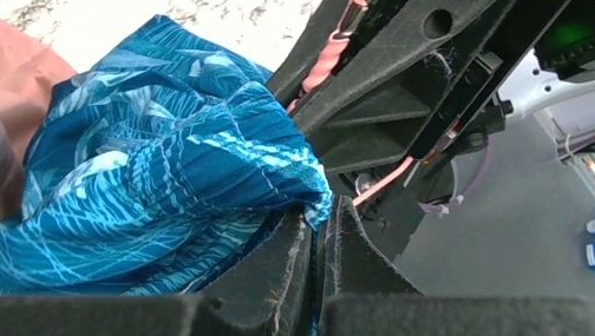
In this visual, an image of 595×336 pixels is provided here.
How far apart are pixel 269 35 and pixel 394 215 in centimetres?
23.0

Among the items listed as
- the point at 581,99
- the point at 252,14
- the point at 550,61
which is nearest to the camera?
the point at 550,61

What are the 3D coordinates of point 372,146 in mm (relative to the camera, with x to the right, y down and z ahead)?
(28, -8, 188)

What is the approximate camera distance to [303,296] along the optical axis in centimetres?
7.7

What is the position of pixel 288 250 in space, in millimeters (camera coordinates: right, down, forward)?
(-1, 16, 100)

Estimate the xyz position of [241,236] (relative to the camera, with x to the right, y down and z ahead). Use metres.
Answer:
(-0.015, 0.019, 0.144)

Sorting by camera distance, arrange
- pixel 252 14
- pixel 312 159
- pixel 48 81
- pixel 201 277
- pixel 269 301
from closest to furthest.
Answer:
pixel 269 301, pixel 312 159, pixel 201 277, pixel 48 81, pixel 252 14

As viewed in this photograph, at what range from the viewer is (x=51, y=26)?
16.08 inches

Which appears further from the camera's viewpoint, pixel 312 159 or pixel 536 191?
pixel 536 191

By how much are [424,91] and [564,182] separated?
69.6 cm

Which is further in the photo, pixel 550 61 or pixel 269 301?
pixel 550 61

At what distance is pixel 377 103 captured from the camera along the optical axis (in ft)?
0.56

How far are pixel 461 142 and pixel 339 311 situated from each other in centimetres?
46.5

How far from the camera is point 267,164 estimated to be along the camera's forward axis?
0.406ft

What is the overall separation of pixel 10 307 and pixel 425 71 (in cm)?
15.6

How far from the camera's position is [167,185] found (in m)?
0.14

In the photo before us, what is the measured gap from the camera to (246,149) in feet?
0.42

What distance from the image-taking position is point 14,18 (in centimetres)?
39.5

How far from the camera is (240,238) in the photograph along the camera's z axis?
0.474ft

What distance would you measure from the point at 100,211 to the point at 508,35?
142 mm

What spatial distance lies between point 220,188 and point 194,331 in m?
0.10

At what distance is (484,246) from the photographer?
0.62m

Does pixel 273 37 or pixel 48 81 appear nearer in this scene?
pixel 48 81
